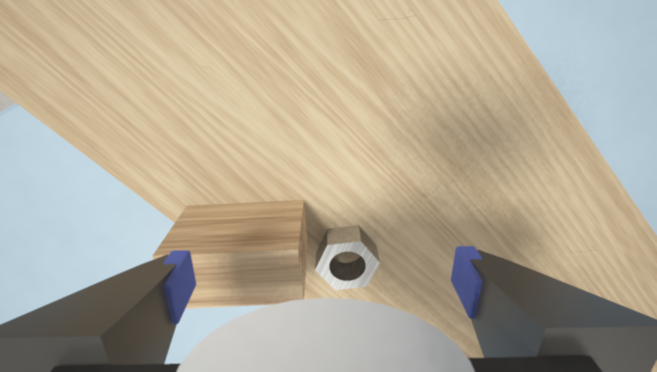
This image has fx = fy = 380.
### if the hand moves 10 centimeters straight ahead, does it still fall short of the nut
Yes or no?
No

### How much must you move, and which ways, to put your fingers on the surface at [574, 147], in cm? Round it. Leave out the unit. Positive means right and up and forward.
[+13, +2, +8]

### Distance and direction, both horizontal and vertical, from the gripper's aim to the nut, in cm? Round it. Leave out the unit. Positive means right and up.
[+2, -6]

